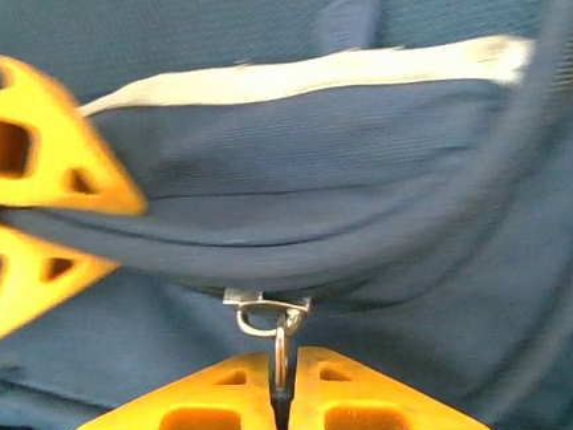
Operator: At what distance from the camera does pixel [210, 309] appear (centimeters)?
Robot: about 11.5 cm
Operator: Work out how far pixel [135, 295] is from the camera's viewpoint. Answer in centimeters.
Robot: about 12.3 cm
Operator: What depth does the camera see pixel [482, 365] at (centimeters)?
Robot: about 10.3 cm
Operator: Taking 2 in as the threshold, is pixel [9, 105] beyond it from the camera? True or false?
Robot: true
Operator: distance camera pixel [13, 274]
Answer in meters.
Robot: about 0.094 m
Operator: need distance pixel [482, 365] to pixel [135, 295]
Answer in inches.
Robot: about 3.0 in
